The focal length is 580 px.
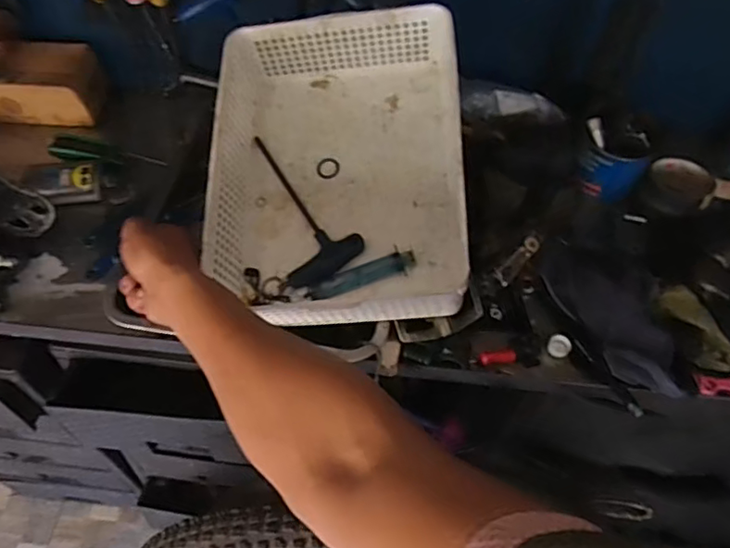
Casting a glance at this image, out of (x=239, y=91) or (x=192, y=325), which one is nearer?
(x=192, y=325)

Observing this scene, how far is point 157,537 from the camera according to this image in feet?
2.71

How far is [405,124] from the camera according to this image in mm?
661

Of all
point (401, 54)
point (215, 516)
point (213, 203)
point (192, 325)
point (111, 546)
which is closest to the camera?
point (192, 325)

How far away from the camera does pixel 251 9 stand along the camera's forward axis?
0.76 metres

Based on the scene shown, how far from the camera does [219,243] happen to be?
0.57 meters

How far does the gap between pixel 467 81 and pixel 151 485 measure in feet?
3.11

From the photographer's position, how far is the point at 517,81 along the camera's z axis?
0.78 metres

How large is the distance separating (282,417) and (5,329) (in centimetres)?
49.0

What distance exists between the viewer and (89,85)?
82.9 cm

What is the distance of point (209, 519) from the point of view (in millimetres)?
774

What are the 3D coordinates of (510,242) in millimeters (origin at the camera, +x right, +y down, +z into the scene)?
(171, -37, 681)

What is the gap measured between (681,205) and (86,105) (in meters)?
0.83

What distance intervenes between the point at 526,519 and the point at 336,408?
13.4 cm

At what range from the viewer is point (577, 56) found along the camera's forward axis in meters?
0.76

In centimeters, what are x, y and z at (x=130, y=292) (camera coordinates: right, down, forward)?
(-21.6, 1.7, 53.2)

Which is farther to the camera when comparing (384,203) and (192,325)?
(384,203)

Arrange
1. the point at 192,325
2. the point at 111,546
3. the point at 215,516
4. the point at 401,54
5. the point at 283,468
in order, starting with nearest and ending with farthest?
the point at 283,468 < the point at 192,325 < the point at 401,54 < the point at 215,516 < the point at 111,546

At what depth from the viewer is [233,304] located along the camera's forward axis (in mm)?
446

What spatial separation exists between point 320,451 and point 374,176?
374 mm

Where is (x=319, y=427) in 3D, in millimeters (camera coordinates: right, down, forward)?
(-27, 90, 339)

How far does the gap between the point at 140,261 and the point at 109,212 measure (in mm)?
332

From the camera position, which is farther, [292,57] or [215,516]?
[215,516]
